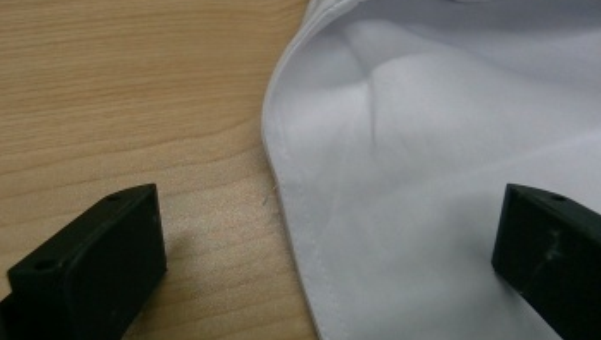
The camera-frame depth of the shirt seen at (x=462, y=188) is 10.8 cm.
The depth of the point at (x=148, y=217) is 7.9 cm.
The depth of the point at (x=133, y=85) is 12.6 cm.
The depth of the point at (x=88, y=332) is 6.0 cm.
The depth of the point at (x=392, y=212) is 10.4 cm.
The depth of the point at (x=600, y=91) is 12.3 cm.
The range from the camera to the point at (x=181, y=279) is 9.5 cm.
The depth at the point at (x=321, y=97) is 12.1 cm.
